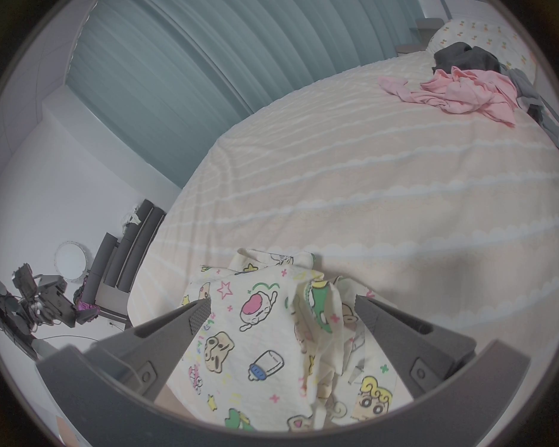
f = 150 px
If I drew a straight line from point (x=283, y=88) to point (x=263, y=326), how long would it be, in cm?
145.3 cm

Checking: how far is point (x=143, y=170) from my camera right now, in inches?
64.0 in

